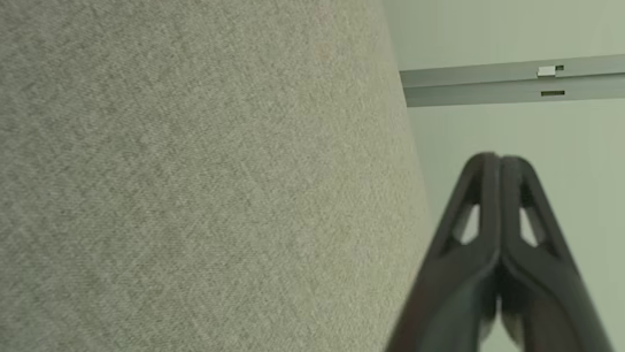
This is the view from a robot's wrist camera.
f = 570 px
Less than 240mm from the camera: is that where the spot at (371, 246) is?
Nope
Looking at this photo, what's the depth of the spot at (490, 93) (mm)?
752mm
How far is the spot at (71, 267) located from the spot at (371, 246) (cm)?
20.2cm
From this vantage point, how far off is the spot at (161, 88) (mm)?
195mm
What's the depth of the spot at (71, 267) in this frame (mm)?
170mm
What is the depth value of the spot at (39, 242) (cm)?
16.2cm
